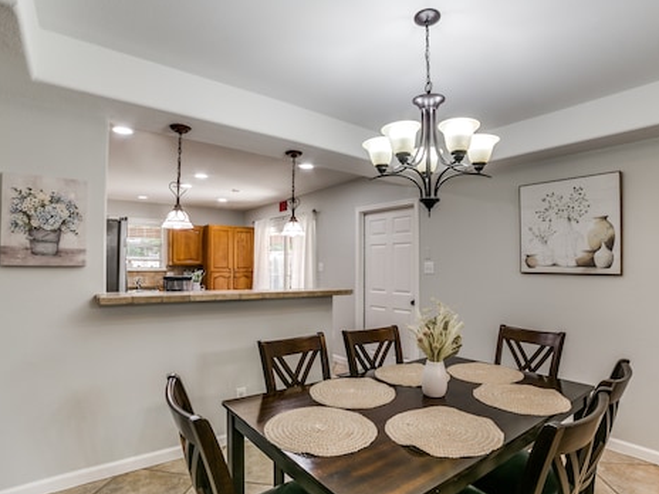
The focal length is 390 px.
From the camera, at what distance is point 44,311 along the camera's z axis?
84.2 inches

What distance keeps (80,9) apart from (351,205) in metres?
3.49

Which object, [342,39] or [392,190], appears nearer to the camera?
[342,39]

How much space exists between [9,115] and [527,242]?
360cm

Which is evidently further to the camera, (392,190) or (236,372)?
(392,190)

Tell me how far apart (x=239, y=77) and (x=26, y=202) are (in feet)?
4.52

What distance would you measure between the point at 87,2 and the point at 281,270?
5186mm

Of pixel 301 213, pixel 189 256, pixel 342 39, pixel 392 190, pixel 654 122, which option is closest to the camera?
pixel 342 39

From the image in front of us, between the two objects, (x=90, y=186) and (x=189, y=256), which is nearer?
(x=90, y=186)

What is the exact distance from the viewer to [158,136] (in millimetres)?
3374

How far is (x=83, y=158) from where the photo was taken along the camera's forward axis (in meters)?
2.26

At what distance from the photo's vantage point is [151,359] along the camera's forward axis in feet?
8.05

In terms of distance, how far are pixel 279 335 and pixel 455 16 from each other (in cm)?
233

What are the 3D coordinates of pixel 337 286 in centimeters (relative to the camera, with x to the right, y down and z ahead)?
(11, 53, 517)

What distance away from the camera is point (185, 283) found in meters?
3.92

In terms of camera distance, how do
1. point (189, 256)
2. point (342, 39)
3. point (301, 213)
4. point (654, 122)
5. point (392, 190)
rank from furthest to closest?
point (189, 256) > point (301, 213) > point (392, 190) > point (654, 122) > point (342, 39)

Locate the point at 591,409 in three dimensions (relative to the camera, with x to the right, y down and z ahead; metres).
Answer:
(0.86, 0.53, 1.24)

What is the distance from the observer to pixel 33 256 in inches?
82.9

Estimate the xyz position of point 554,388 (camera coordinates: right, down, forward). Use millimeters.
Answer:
(1094, 690, 1851)

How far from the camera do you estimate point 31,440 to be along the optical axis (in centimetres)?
209

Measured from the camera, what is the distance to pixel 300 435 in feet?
4.29

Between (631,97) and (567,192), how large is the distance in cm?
73

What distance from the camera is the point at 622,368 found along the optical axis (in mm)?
1506
